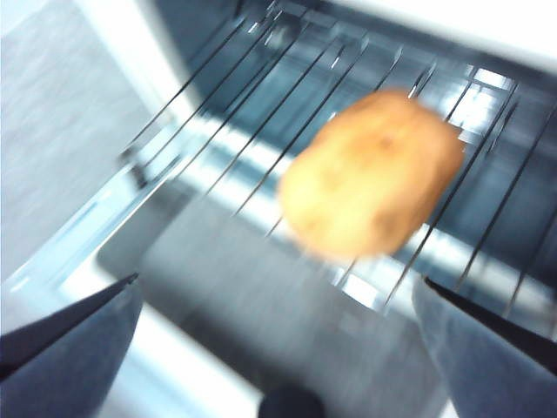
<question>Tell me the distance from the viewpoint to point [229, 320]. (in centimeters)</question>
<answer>approx. 26.9 cm</answer>
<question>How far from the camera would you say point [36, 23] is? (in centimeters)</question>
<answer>approx. 44.8 cm</answer>
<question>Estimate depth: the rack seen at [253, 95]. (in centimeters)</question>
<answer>approx. 30.3 cm</answer>
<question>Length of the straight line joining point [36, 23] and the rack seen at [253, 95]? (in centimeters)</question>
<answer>approx. 32.2 cm</answer>
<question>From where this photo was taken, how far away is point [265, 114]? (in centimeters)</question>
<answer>approx. 29.5 cm</answer>
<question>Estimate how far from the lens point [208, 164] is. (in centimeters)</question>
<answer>approx. 28.3 cm</answer>
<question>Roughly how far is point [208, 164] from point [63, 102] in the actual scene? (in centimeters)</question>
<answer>approx. 20.2 cm</answer>
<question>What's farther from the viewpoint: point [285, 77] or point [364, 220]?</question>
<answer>point [285, 77]</answer>
